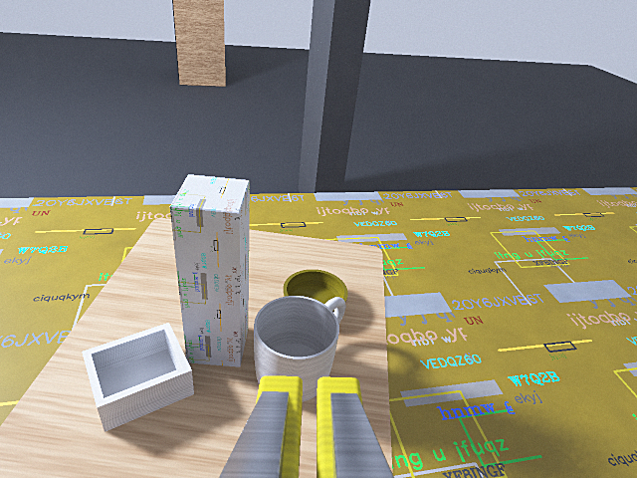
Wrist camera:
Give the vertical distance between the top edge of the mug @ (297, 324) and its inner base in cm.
6.0 cm

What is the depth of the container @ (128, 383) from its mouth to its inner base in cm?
2.7 cm

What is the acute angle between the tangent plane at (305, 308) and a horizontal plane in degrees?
89°

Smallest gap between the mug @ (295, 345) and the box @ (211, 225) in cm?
1.2 cm

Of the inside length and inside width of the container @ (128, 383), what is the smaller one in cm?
4.9 cm

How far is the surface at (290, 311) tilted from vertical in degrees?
1°

